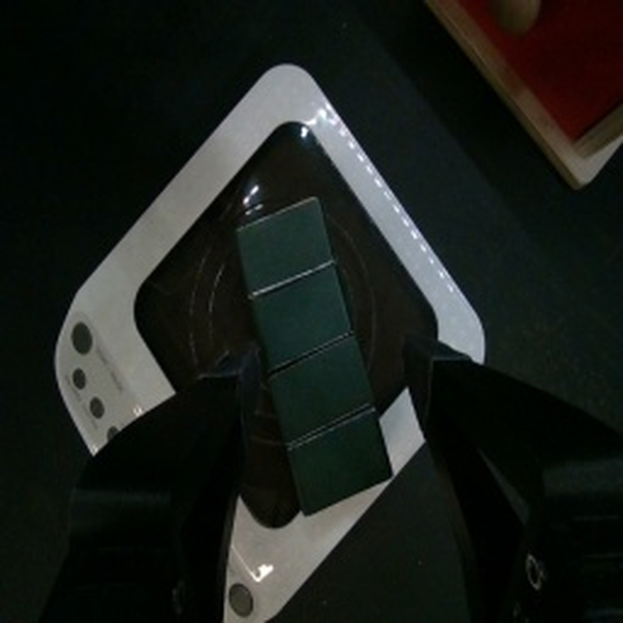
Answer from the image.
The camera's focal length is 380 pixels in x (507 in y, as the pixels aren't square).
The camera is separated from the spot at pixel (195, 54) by 8.8 in.
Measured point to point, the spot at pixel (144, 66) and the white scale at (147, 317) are 4.5 in apart.
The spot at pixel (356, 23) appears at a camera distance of 8.7 in.
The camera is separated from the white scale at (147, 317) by 7.6 in.
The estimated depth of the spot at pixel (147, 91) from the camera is 8.7 in.
